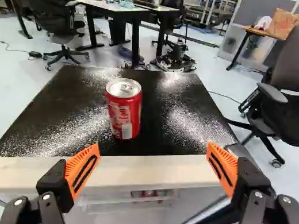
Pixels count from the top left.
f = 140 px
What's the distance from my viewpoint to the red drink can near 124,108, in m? 0.213 m
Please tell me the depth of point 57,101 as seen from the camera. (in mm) 323 mm
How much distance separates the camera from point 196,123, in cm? 31.9 cm
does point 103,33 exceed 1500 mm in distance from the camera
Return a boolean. true
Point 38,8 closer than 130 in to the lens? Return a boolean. true
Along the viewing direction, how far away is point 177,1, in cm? 209.7 cm
